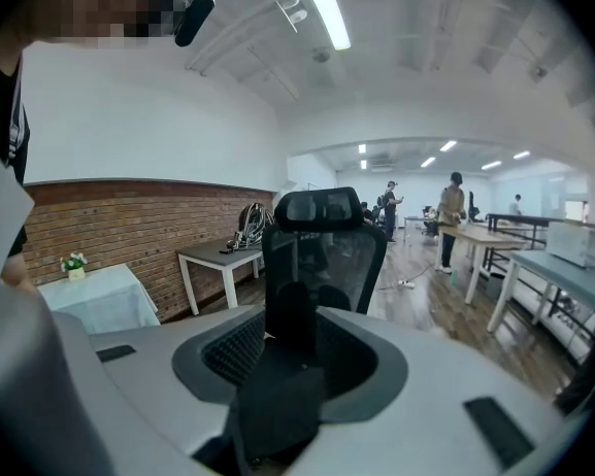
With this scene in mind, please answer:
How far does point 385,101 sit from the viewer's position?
1751 millimetres

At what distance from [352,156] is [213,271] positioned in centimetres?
495.1

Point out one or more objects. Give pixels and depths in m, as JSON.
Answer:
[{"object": "chair", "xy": [324, 249], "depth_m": 0.618}]

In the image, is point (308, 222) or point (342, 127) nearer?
point (308, 222)

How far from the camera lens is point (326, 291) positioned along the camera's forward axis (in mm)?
596

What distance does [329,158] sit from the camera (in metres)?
4.581

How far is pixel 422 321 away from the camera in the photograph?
119.9 cm

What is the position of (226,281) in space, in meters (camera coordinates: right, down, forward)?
(-0.494, 0.309, 1.006)

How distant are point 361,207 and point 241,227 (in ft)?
4.006

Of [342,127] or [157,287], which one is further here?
[342,127]

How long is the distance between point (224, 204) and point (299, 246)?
60.97 inches

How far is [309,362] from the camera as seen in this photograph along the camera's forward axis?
56.1 cm

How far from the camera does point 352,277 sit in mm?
569

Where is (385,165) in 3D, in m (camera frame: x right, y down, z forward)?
(2.948, -2.403, 4.550)

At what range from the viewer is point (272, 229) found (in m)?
0.688

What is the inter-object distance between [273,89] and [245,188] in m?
1.742

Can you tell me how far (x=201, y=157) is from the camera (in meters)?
1.318

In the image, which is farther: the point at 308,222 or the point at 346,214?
the point at 308,222
